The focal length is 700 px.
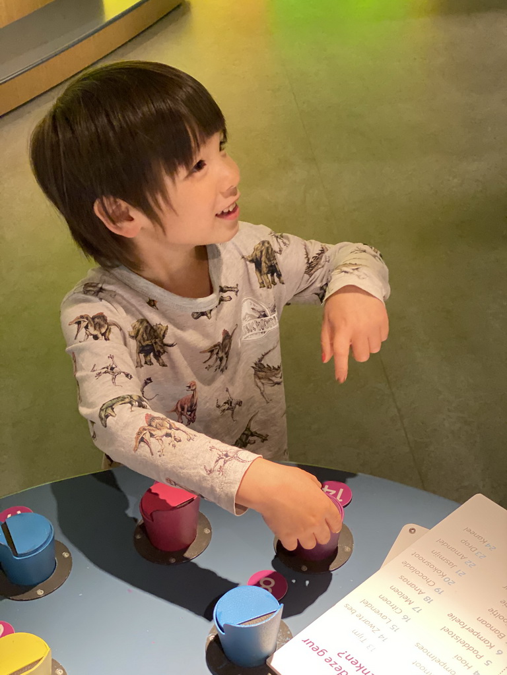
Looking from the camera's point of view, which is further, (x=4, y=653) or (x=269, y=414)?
(x=269, y=414)

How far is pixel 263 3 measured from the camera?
3895mm

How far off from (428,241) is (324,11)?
2083mm

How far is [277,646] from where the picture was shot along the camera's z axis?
2.47ft

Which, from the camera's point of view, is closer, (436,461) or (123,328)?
(123,328)

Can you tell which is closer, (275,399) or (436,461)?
(275,399)

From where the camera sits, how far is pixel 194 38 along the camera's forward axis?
139 inches

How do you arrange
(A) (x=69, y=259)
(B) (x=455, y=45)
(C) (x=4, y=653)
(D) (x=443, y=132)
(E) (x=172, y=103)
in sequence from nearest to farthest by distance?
(C) (x=4, y=653)
(E) (x=172, y=103)
(A) (x=69, y=259)
(D) (x=443, y=132)
(B) (x=455, y=45)

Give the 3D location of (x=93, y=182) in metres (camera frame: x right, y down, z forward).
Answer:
(-0.21, -0.20, 0.92)

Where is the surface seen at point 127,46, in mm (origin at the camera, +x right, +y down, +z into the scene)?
(-629, -1458, 3506)

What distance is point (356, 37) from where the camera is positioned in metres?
3.53

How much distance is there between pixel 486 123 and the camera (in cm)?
285

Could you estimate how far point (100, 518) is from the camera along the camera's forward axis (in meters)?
0.91

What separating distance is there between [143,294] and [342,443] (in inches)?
36.6

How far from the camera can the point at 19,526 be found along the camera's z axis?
2.67ft

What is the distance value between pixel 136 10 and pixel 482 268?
7.56 ft

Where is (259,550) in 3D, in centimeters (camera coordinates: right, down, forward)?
(1, 26, 86)

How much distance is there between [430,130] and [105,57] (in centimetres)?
164

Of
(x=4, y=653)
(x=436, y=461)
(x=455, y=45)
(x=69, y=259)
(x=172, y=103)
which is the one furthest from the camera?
(x=455, y=45)

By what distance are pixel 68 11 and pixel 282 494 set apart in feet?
10.9

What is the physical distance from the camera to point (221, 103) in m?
3.04

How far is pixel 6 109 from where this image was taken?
3100 mm

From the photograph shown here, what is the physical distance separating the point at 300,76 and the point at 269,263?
7.66 feet
